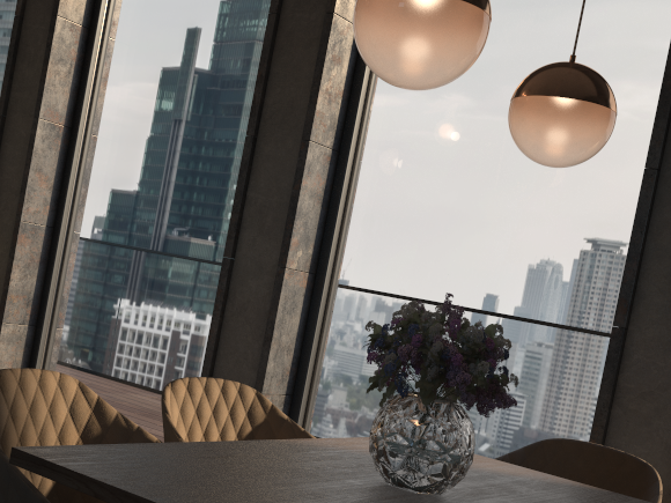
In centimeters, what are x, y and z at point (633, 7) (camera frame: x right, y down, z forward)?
(121, -99, 438)

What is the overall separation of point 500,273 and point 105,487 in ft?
10.3

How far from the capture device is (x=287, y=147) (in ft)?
16.0

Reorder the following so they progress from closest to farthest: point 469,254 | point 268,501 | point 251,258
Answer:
point 268,501 → point 469,254 → point 251,258

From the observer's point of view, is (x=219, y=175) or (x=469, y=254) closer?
(x=469, y=254)

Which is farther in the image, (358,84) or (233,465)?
(358,84)

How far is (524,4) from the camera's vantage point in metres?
4.64

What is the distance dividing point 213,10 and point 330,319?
1.88 metres

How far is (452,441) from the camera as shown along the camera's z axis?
2017 millimetres

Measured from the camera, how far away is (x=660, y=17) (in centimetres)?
432

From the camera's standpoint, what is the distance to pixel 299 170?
4798 mm

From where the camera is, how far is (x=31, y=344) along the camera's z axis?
5982mm

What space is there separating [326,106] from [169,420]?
2590mm

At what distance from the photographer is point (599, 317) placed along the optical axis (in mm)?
4269

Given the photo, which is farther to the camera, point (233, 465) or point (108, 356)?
point (108, 356)

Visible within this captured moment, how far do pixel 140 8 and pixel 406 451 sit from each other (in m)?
4.48

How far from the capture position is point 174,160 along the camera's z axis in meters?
5.62

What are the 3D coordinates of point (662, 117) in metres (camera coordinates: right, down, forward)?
(1.20, -0.49, 3.95)

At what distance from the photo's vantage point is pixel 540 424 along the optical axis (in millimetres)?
4333

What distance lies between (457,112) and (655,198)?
1.10m

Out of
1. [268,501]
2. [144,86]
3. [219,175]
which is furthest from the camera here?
[144,86]

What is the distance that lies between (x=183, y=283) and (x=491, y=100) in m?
1.91

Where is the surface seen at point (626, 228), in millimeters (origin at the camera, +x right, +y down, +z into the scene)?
(1171, -89, 4267)
